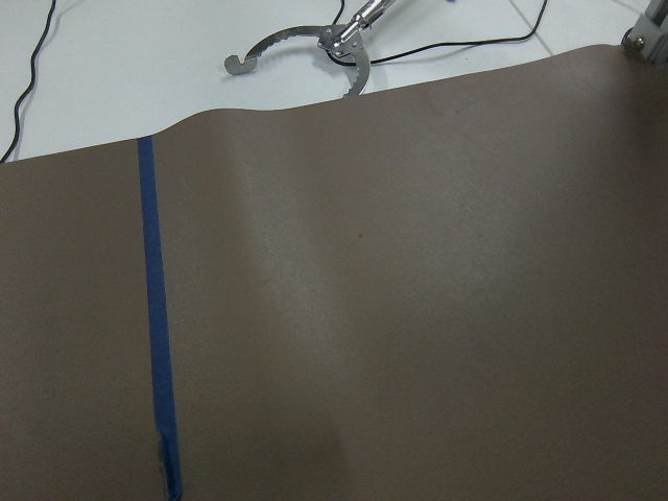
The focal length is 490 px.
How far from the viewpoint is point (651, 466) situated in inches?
8.75

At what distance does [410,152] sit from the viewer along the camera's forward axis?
322mm

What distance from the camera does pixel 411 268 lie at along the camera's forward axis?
27.8 cm

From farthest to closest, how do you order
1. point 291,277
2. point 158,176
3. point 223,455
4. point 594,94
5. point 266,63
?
1. point 266,63
2. point 594,94
3. point 158,176
4. point 291,277
5. point 223,455

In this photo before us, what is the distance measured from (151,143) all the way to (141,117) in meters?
0.188

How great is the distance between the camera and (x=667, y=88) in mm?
349

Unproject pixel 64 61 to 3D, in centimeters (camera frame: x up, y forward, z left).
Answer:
(21.4, 53.8, 30.0)

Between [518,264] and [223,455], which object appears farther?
[518,264]

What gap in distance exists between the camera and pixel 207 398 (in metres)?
0.242

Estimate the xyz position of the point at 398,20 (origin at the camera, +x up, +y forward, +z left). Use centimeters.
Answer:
(27.3, 56.9, -7.5)

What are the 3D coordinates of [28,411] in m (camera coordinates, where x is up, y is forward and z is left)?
(-0.079, 0.240, 0.152)

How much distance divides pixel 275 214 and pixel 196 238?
49 mm

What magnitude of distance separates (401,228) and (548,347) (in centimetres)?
10.4

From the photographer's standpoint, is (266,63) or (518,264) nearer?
(518,264)

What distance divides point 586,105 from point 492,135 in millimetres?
76

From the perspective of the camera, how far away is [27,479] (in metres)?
0.224

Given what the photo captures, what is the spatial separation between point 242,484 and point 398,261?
14.1 centimetres

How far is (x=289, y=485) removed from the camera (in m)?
0.221

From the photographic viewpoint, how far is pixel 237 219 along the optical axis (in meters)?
0.296

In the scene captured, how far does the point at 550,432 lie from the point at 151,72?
0.507 meters

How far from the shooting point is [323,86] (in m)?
0.511

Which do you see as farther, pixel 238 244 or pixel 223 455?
pixel 238 244

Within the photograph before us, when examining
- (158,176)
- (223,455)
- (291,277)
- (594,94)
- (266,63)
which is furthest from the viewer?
(266,63)
